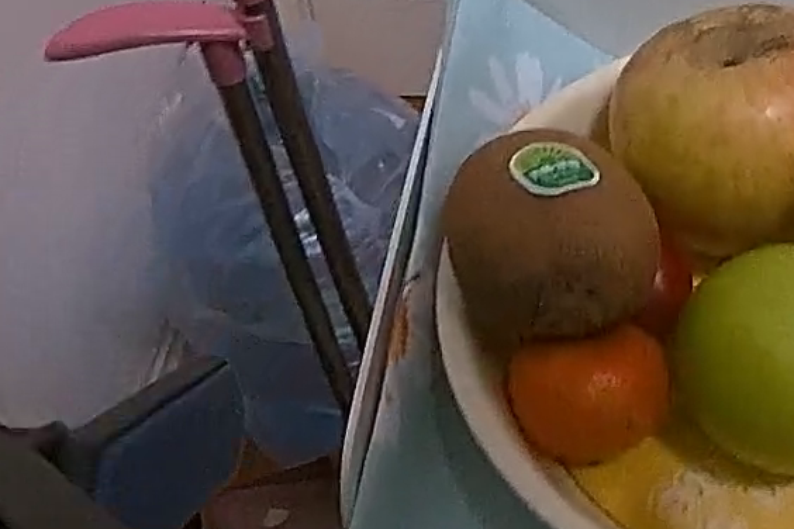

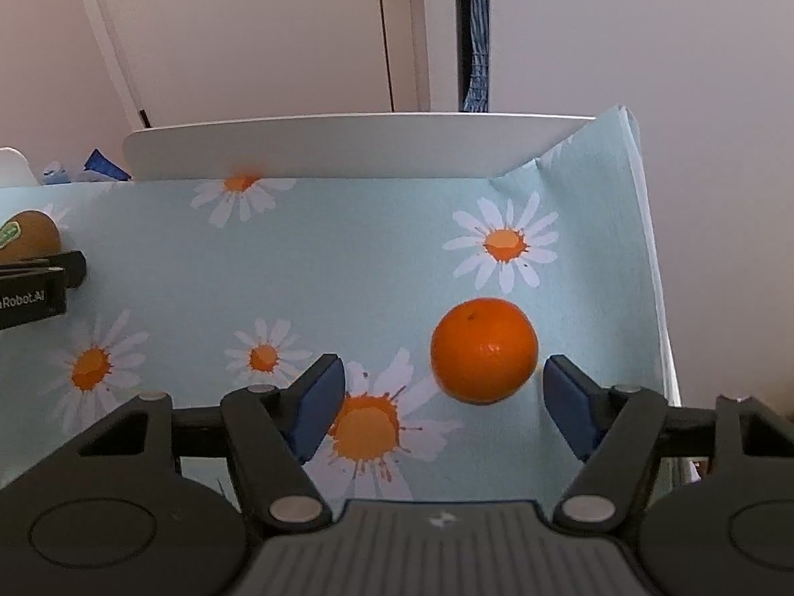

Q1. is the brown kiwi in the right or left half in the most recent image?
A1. Left

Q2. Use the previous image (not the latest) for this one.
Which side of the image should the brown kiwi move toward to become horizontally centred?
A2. Left

